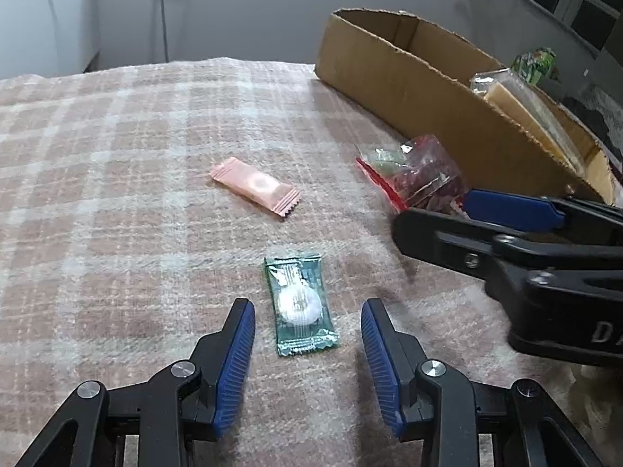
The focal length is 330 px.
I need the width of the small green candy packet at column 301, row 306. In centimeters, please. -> Probably around 2.2 cm.
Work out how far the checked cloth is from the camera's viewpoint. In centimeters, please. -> Estimated at 13.7 cm.
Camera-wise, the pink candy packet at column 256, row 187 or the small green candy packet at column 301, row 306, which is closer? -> That's the small green candy packet.
